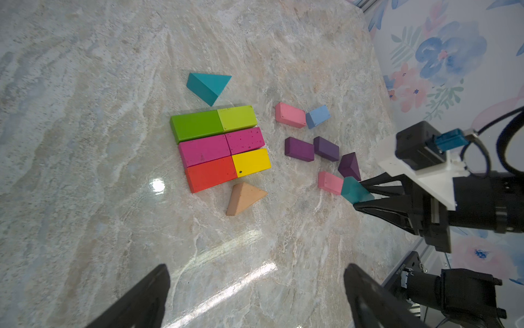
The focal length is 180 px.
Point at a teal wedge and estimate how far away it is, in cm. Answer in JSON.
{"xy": [208, 86], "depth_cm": 23.5}
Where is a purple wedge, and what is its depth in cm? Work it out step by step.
Location: (350, 166)
Edge pixels: (338, 170), (358, 166)
Span in the image = √((358 - 338)² + (170 - 166)²) = 20 px
Actual span ≈ 4.0 cm
Depth = focal length × actual span / span in the image = 180 × 4.0 / 20 = 36.0 cm
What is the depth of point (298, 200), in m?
0.317
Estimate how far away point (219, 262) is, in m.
0.229
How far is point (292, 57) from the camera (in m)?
0.382
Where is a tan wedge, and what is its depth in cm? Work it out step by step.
Location: (243, 199)
Edge pixels: (234, 185), (249, 206)
Span in the image = √((249 - 234)² + (206 - 185)²) = 26 px
Actual span ≈ 3.4 cm
Depth = focal length × actual span / span in the image = 180 × 3.4 / 26 = 23.5 cm
